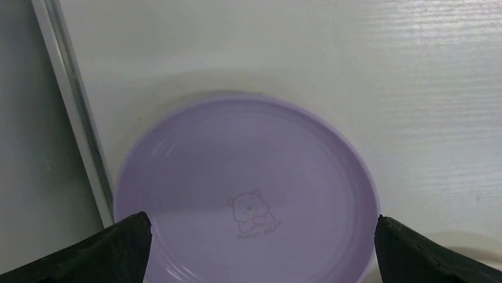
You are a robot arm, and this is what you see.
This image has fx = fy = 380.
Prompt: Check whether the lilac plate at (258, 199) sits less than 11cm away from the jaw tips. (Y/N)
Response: N.

